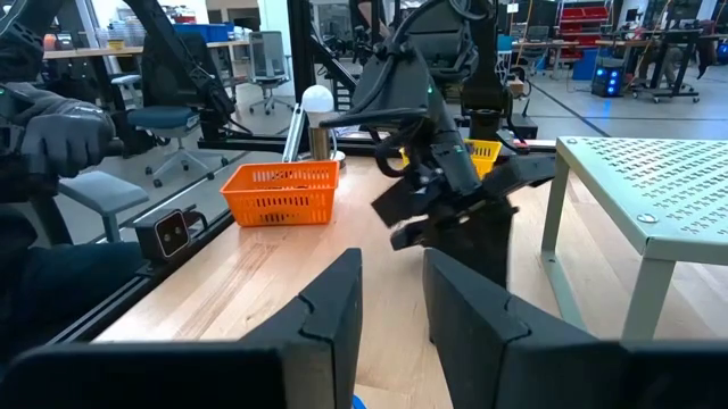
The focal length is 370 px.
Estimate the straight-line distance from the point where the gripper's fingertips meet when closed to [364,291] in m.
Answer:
0.270

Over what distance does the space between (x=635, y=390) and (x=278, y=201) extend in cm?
46.3

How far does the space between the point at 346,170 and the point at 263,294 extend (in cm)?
36.5

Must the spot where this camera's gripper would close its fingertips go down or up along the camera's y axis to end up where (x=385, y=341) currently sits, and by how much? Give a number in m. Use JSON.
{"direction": "down", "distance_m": 0.099}

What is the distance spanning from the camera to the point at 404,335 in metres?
0.314

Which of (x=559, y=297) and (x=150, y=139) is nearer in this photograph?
(x=559, y=297)

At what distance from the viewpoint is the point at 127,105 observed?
3.446 m

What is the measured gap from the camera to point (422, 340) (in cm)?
30.9

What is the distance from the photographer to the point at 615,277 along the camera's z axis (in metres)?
0.378

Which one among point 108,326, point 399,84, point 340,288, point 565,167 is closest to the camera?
point 340,288

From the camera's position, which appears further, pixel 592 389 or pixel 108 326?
pixel 108 326

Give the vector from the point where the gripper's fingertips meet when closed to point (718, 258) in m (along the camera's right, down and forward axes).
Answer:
(0.164, 0.009, 0.070)

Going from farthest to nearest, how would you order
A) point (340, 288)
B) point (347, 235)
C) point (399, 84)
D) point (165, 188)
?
1. point (165, 188)
2. point (347, 235)
3. point (399, 84)
4. point (340, 288)

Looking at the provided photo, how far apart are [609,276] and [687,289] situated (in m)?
0.067

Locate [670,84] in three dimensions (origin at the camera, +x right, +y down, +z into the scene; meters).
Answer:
(3.588, -1.364, 4.260)

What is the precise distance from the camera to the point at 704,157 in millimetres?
295

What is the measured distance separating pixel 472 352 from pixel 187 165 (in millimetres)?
3595

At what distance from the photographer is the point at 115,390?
0.110 feet

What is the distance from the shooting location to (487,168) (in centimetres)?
57.1

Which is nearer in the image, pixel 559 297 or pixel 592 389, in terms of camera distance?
pixel 592 389

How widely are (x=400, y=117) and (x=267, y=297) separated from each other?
0.716ft

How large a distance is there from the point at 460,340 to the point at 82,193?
0.813 m

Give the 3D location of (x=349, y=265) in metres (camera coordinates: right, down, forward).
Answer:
(-0.003, 0.016, 0.091)

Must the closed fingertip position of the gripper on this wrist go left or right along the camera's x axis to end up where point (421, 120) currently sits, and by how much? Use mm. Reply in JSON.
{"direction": "right", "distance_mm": 34}

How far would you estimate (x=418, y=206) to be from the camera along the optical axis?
1.018 feet

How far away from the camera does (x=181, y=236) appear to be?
426 millimetres

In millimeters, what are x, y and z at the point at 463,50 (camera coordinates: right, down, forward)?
(79, -119, 289)
